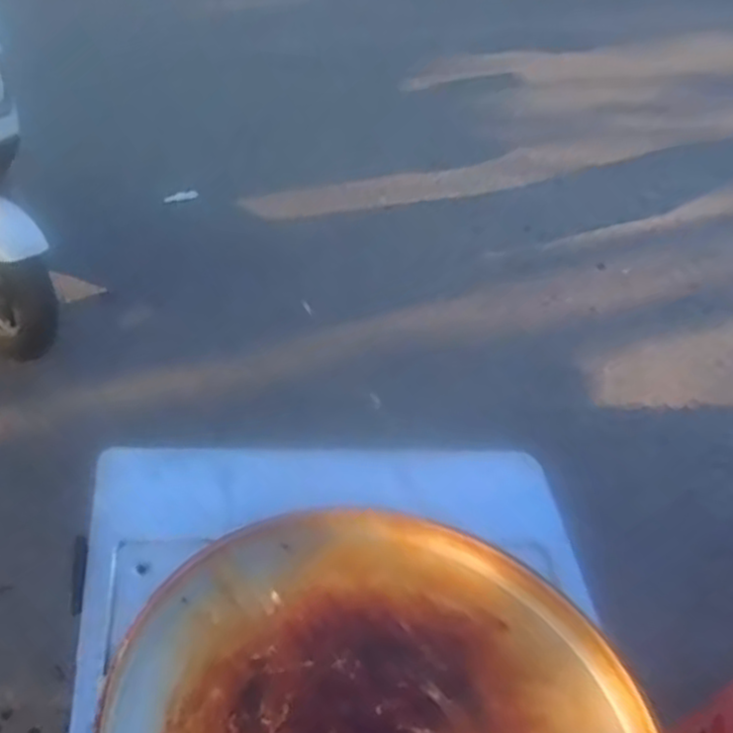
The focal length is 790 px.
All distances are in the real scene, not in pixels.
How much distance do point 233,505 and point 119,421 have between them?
3.597 feet

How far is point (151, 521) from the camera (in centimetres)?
97.4

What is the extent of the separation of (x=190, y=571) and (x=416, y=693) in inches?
11.11

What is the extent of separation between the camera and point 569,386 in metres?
2.268

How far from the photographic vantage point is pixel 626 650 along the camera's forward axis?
1.695 meters

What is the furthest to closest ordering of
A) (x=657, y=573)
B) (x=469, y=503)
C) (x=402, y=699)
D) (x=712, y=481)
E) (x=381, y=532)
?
(x=712, y=481)
(x=657, y=573)
(x=469, y=503)
(x=381, y=532)
(x=402, y=699)

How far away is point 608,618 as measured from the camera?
1.705 m

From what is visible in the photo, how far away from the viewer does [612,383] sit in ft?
7.674

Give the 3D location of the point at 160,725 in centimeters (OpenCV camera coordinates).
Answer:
(-20.7, 36.4, 74.6)

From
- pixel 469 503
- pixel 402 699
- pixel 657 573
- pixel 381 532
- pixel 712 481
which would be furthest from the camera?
pixel 712 481

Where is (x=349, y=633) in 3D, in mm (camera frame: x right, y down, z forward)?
(-21, 302, 872)

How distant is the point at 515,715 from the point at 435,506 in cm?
32.1

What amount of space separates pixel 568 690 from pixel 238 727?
36.0 centimetres

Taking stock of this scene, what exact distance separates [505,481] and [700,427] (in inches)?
52.92

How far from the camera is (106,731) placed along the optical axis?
0.707m

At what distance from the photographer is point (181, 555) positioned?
0.953 meters

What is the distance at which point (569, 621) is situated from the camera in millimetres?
912

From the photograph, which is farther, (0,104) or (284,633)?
(0,104)

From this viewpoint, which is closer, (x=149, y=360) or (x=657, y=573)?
(x=657, y=573)

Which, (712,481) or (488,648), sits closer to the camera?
(488,648)

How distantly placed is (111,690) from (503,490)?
22.99 inches

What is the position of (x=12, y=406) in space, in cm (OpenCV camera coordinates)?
(-91.9, 10.4, 193.2)

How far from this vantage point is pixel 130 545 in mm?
953
